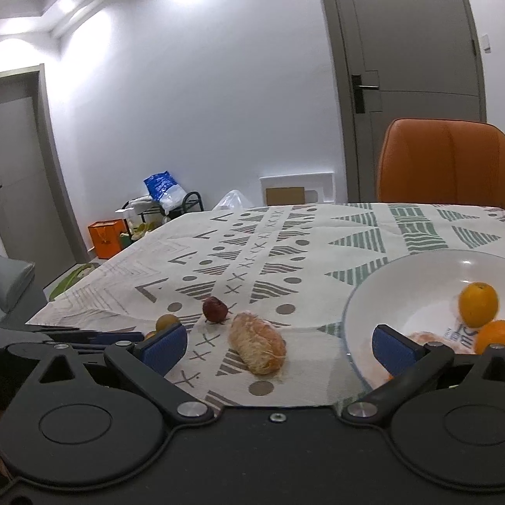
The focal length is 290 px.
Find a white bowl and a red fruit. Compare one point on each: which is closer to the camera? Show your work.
White bowl: pixel (411, 295), depth ≈ 23.5 cm
Red fruit: pixel (215, 311), depth ≈ 26.5 cm
Compare the depths: 23.5 < 26.5
Closer: white bowl
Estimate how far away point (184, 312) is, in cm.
29.4
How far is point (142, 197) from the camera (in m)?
2.068
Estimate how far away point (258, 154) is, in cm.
170.7
